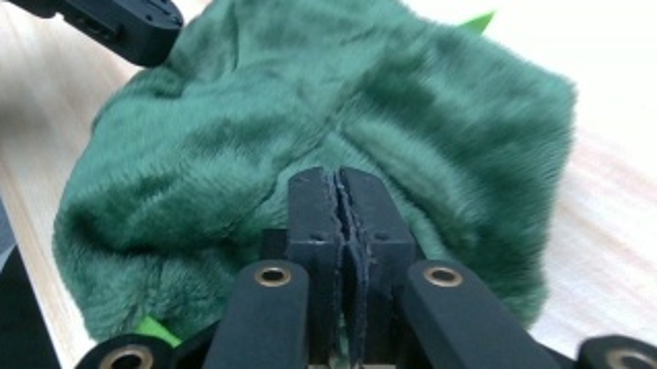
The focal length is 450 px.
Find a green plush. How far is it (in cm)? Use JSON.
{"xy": [307, 79], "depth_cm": 14.6}
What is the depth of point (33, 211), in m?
0.22
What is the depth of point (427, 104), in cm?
12.1
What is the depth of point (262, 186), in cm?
10.8
